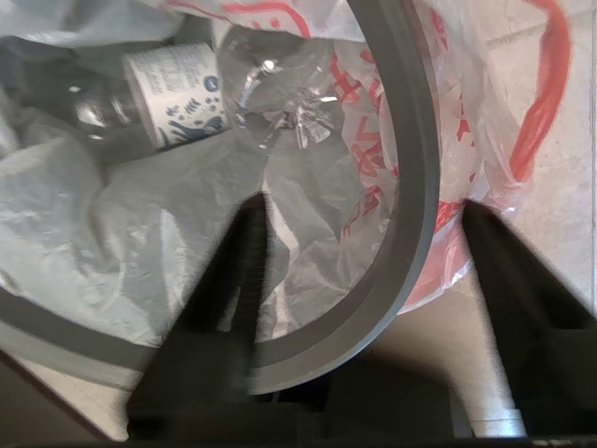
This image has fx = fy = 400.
- Need the camera-distance difference: pixel <40, 386> minus pixel <387, 359>. In centimetres, please.
- About 19.2 cm.
- in the picture how much farther away pixel <440, 343> is than pixel <534, 191>
In centimetres, please.
- About 15.9 cm.
- What's the camera depth reading for pixel <596, 171>? In centimetres, please.
- About 38.5 cm.
- What's the distance from my viewpoint to pixel <339, 397>? In centimetres, please.
- About 54.0 cm.
- Not the pixel distance, the real one: how far is pixel <596, 171> from pixel <32, 407>? In centimetres, please.
- About 98.6 cm.
- For this image, determine the depth of pixel <32, 407>. In centimetres, please.
- About 79.5 cm.
